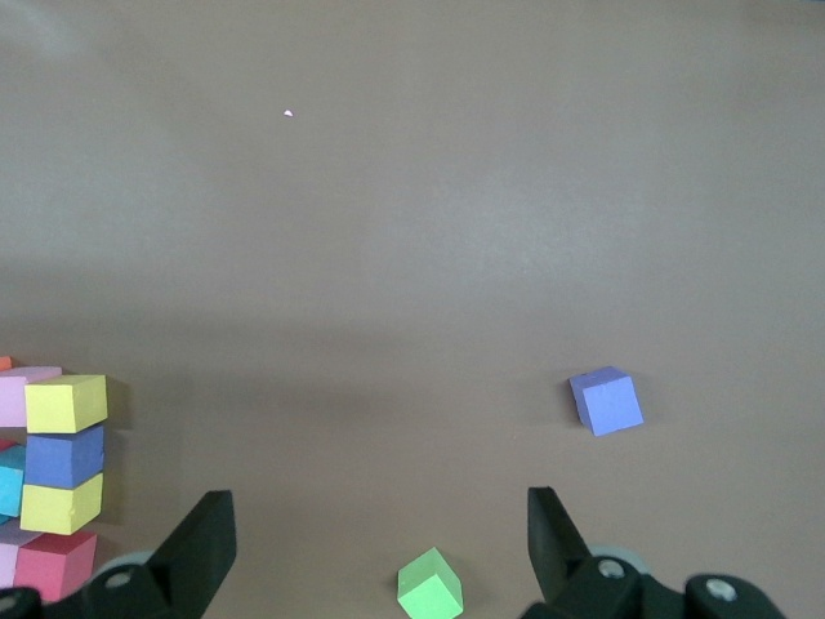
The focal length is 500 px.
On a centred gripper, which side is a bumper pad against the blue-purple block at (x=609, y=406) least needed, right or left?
left
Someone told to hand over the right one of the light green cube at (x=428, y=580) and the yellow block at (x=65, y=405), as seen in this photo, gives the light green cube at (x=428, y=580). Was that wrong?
no
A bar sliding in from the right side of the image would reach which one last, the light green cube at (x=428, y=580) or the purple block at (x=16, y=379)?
the purple block
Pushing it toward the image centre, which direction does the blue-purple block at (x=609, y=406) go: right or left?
left
